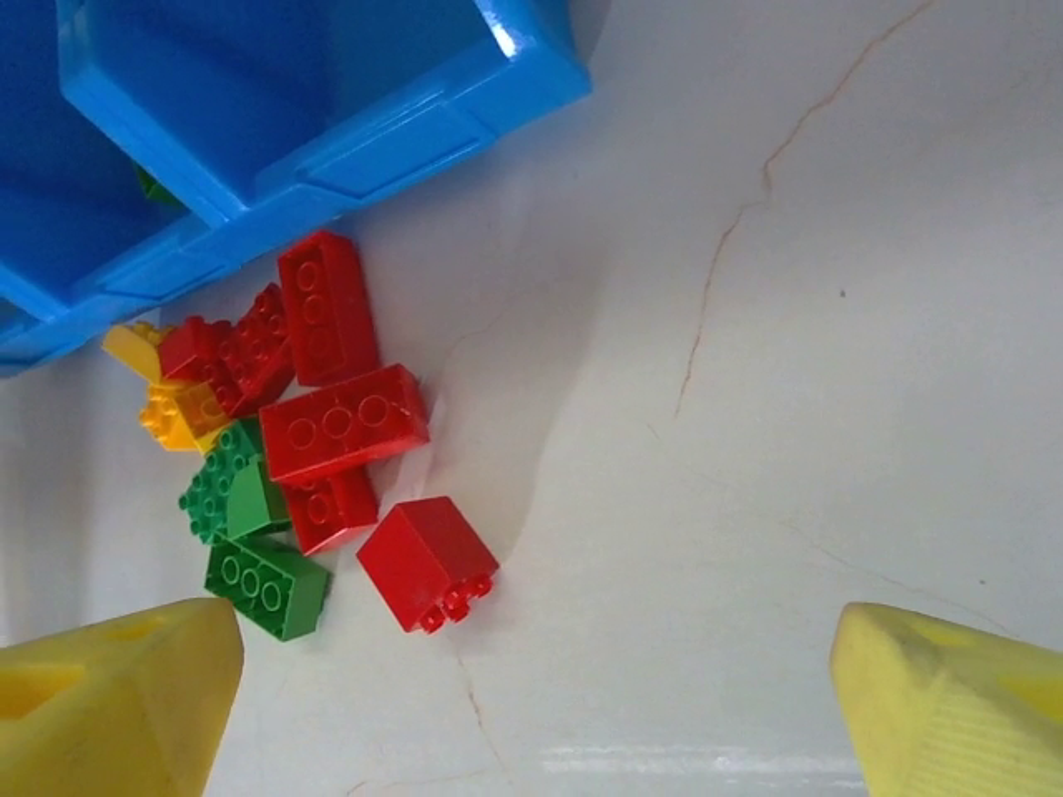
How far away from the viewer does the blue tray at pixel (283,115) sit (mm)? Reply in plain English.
The blue tray at pixel (283,115) appears at a camera distance of 286 mm.
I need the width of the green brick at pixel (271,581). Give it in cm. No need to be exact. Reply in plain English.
To grasp the green brick at pixel (271,581), the gripper must open about 4 cm.
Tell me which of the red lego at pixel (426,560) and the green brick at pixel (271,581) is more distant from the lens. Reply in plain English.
Between the red lego at pixel (426,560) and the green brick at pixel (271,581), the more distant from the lens is the green brick.
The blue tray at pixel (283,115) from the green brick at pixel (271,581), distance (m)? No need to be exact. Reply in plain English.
The vector from the blue tray at pixel (283,115) to the green brick at pixel (271,581) has a length of 0.21 m.
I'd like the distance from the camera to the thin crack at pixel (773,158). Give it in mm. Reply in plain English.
The camera is separated from the thin crack at pixel (773,158) by 211 mm.
